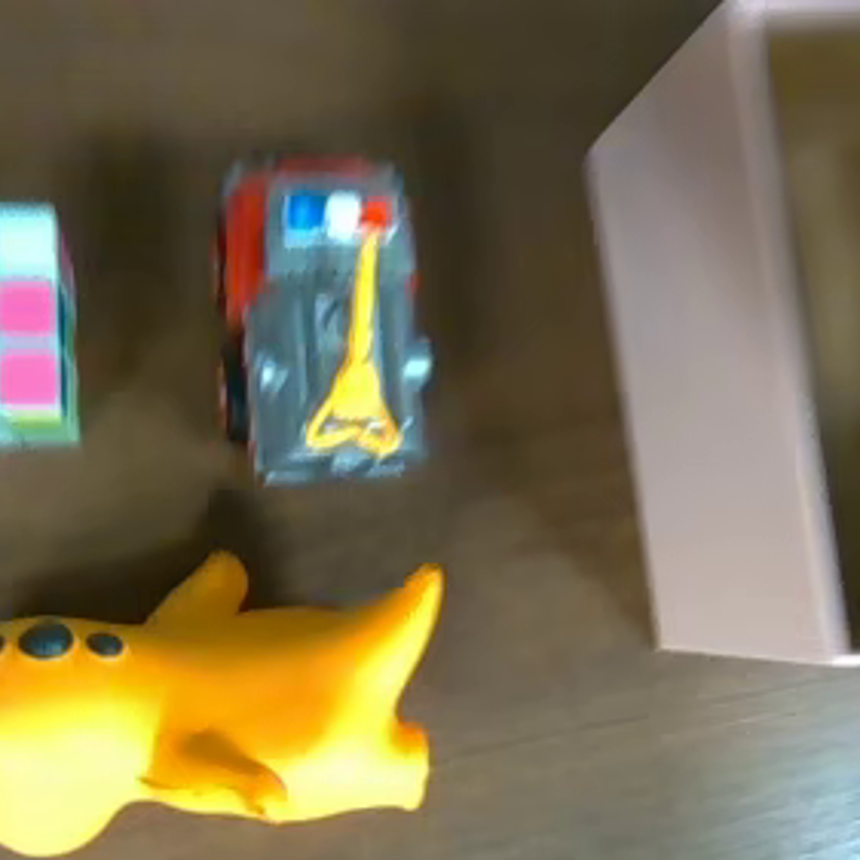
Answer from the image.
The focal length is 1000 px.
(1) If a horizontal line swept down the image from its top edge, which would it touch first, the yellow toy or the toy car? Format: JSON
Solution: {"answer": "the toy car"}
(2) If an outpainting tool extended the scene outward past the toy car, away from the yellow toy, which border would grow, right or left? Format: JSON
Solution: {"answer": "right"}
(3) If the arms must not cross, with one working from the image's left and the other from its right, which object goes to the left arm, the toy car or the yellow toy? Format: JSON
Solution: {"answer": "the yellow toy"}
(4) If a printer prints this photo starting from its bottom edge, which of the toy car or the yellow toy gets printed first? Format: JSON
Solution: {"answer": "the yellow toy"}
